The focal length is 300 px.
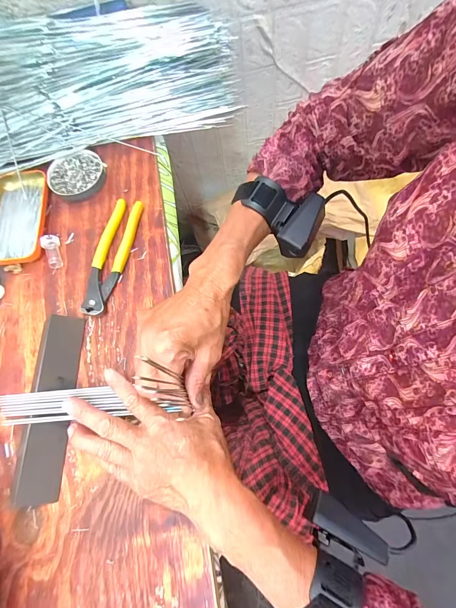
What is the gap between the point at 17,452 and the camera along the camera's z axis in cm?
32.7

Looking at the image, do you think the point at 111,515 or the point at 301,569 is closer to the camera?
the point at 301,569

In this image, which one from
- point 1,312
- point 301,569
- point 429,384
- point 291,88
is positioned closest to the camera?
point 429,384

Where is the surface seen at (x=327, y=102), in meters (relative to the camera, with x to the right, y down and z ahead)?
(0.093, -0.188, 0.277)

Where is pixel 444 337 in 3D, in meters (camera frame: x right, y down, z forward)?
(0.138, 0.021, 0.190)

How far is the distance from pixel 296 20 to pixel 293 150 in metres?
0.547

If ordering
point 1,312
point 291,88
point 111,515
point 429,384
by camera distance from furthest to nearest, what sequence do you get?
point 291,88 > point 1,312 > point 111,515 > point 429,384

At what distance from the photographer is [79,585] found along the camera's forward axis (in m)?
0.284

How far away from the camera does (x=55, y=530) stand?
0.301 meters

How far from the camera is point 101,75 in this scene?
45.6cm

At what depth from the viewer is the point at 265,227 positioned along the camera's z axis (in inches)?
12.41

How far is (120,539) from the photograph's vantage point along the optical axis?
0.959 ft

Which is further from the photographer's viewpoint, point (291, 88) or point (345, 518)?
point (291, 88)

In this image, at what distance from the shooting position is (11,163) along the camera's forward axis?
0.443 m

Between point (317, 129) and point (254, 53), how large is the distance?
1.757ft

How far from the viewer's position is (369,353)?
27.0 centimetres

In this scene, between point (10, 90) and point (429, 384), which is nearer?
point (429, 384)

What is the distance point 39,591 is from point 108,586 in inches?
2.67

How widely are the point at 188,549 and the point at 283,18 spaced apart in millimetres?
903

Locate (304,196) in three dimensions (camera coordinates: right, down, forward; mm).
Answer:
(83, -117, 325)

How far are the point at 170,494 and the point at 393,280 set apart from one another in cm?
26.8

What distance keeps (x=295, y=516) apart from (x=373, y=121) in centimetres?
47.1

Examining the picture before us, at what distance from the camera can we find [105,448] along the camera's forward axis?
0.290 m
